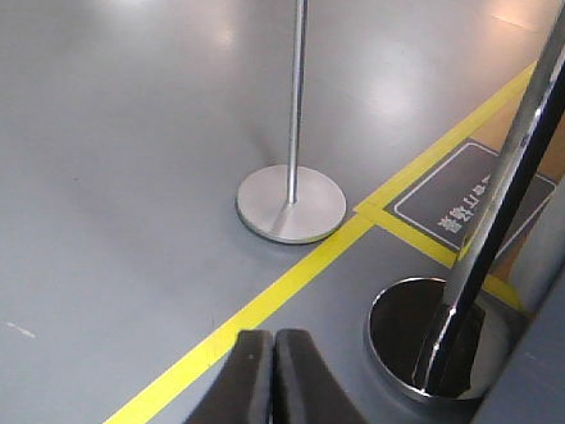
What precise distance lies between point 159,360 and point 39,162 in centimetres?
68.8

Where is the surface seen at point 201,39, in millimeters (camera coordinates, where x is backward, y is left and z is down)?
(-2119, 267, -577)

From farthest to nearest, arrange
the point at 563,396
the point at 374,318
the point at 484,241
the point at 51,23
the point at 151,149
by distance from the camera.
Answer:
the point at 51,23, the point at 151,149, the point at 374,318, the point at 484,241, the point at 563,396

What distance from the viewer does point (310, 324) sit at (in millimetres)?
1298

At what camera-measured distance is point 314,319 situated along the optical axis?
4.299 ft

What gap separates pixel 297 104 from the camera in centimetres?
130.9

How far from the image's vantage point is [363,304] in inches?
53.07

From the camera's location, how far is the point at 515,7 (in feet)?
8.038

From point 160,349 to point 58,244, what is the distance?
373 millimetres

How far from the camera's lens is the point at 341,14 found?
2329mm

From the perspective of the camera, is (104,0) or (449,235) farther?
(104,0)

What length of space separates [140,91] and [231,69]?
0.989 feet

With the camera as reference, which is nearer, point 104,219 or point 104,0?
point 104,219

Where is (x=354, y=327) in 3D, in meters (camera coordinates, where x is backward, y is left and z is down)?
(-1.302, -0.149, 0.239)

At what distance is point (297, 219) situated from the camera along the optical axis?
1469 millimetres

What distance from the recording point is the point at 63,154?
5.358ft

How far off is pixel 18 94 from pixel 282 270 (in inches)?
38.75

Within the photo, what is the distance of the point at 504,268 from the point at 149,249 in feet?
2.652

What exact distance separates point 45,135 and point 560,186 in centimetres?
125.9

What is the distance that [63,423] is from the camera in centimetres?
110.3

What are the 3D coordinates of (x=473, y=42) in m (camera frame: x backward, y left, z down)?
(-2.221, -0.665, -0.588)

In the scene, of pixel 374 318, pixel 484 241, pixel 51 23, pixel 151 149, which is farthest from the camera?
pixel 51 23

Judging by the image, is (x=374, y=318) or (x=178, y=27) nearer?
(x=374, y=318)
